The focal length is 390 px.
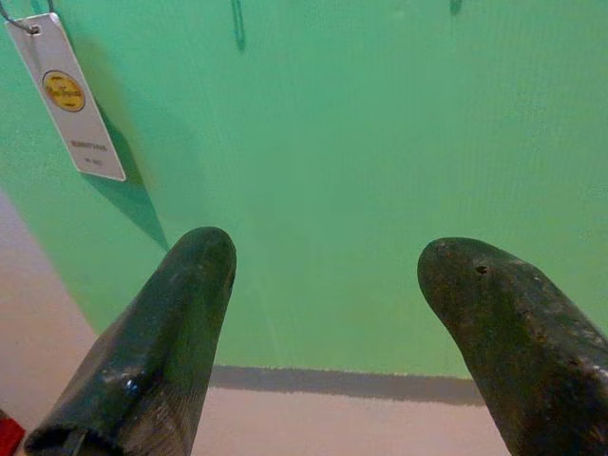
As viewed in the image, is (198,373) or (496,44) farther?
(496,44)

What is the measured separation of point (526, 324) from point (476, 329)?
16 mm

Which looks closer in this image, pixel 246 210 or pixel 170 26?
pixel 170 26

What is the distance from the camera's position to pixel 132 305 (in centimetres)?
6.7

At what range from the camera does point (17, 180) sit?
26.0cm

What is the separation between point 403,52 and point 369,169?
0.06 metres

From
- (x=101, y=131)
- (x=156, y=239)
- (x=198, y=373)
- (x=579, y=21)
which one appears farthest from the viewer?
(x=156, y=239)

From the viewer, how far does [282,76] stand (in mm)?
194

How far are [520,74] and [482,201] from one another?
2.69 inches

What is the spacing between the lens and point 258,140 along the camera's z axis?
0.21m

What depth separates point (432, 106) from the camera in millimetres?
193

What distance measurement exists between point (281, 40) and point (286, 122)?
1.58 inches

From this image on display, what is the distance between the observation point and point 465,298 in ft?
0.27

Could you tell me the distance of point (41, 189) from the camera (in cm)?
26.1

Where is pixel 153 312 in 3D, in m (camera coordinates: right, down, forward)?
(-0.025, 0.015, 0.064)

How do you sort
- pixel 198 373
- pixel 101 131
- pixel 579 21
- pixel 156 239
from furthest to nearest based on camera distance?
pixel 156 239 → pixel 101 131 → pixel 579 21 → pixel 198 373

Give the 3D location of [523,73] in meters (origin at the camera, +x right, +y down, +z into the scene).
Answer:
(0.106, -0.072, 0.181)

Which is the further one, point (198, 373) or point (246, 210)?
point (246, 210)

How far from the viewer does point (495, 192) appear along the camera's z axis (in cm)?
21.2

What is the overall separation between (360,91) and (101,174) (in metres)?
0.15

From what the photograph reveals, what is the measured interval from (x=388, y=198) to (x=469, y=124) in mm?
57

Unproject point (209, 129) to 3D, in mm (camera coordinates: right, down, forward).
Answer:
(-52, -53, 215)

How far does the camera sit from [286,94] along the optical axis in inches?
7.81
